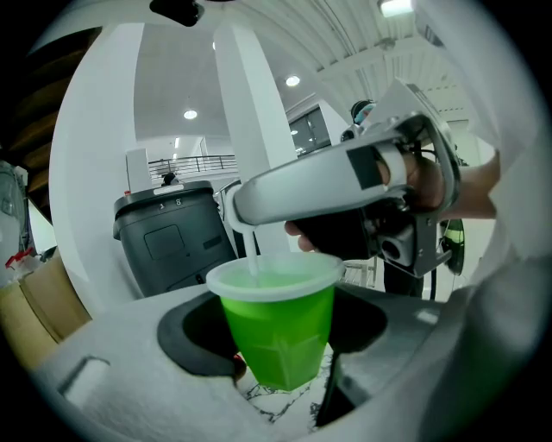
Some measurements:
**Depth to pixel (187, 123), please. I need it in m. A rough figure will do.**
about 3.48 m

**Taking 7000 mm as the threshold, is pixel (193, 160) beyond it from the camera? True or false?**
false

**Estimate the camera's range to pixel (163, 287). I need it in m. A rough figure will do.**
about 0.43 m

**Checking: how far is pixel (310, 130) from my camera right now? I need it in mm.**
about 4541 mm

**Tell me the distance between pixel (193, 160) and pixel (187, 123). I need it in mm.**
about 1409 mm

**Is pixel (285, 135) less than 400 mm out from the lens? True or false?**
false

